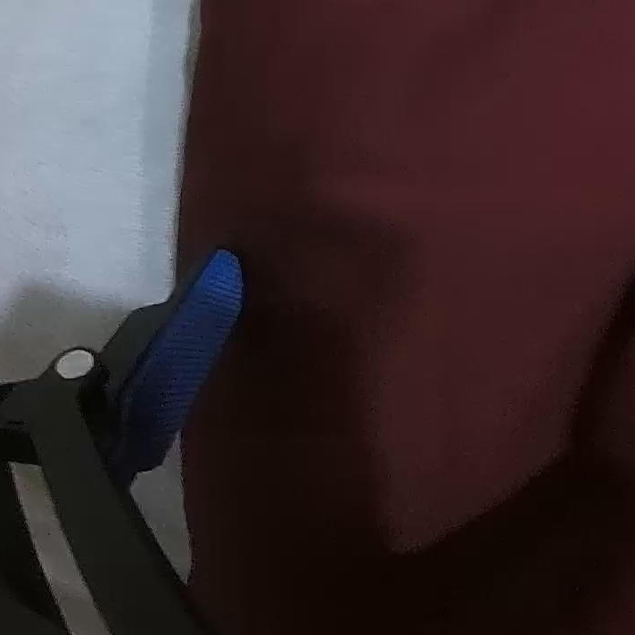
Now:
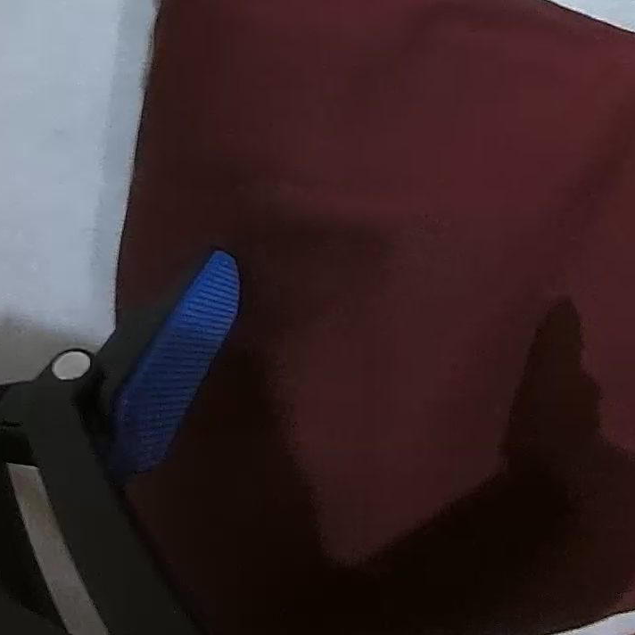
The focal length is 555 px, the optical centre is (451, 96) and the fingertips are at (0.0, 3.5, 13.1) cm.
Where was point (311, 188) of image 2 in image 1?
[380, 170]
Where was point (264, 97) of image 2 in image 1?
[322, 73]
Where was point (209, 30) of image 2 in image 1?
[254, 3]
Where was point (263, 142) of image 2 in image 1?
[323, 122]
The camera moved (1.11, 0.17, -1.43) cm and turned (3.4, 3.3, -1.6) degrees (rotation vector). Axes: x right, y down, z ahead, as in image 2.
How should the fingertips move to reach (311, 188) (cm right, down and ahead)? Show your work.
In image 1: (380, 170)
Lens distortion: too large to triangulate
Depth by eye ~ 14.8 cm
Right of the camera = (x - centre x) * depth / focal length = (311 - 451) * 14.8 / 555 = -3.7 cm
Down from the camera = (y - centre y) * depth / focal length = (188 - 96) * 14.8 / 555 = 2.5 cm
From the fingertips = (right, down, depth) - fingertips = (-3.7, 2.5, 14.8) - (0.0, 3.5, 13.1) = (-3.7, -1.0, 1.7) cm
Between the fingers? no
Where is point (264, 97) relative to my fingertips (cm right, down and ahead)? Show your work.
In image 1: (322, 73)
Lens distortion: too large to triangulate
Depth by eye ~ 15.8 cm
Right of the camera ~ -5.5 cm
Down from the camera ~ 0.0 cm
From the fingertips = (right, down, depth) - fingertips = (-5.5, 0.0, 15.8) - (0.0, 3.5, 13.1) = (-5.5, -3.5, 2.7) cm
Between the fingers? no
